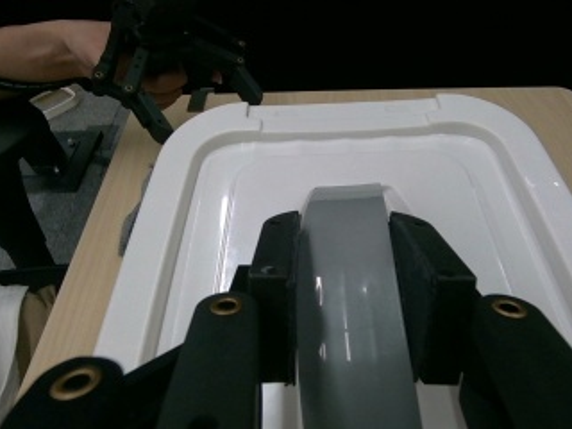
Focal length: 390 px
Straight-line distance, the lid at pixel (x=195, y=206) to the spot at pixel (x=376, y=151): 3in.
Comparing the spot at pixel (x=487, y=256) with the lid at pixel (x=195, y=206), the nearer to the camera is the spot at pixel (x=487, y=256).
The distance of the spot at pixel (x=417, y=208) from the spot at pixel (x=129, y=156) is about 16in.
